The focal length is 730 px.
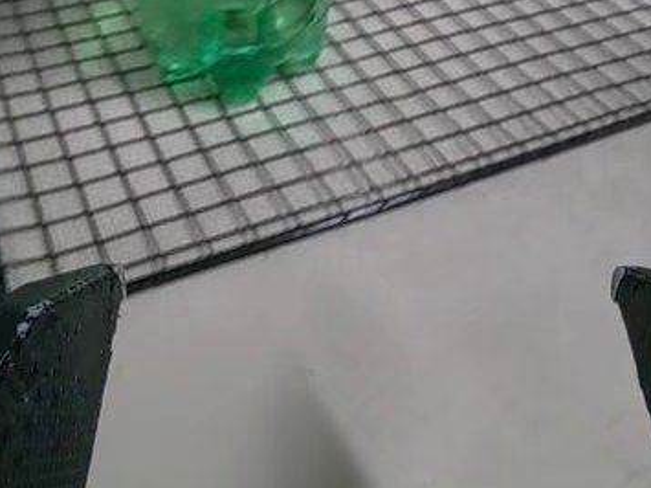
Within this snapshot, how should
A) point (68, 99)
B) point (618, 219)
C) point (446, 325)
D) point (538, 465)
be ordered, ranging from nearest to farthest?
point (538, 465)
point (446, 325)
point (618, 219)
point (68, 99)

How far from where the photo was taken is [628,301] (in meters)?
0.101

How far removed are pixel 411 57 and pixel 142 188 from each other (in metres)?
0.109

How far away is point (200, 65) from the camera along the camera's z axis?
0.738 ft

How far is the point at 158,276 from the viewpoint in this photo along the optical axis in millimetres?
182

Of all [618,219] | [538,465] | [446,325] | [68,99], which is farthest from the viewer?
[68,99]

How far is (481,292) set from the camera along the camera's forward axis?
0.597ft

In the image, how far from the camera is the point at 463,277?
0.185 m

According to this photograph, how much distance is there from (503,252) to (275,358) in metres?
0.068

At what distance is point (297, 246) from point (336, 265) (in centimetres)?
1.2

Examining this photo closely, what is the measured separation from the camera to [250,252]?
0.620ft

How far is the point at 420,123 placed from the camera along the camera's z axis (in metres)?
0.230

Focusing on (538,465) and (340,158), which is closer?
(538,465)

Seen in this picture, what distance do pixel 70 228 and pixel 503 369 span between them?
0.384 feet

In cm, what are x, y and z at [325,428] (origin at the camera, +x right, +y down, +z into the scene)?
(0.0, 3.9, 15.4)

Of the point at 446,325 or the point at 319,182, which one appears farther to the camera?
the point at 319,182

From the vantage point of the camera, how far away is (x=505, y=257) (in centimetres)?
19.1

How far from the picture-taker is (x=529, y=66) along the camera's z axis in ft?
0.830

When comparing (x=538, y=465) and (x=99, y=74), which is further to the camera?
(x=99, y=74)

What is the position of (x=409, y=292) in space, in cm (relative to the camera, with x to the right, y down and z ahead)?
(2.1, 1.2, 18.1)

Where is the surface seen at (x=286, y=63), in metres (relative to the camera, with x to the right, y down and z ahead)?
(-0.013, -0.060, 0.237)

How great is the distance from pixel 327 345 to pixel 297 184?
0.058m

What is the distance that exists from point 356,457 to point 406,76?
144 millimetres
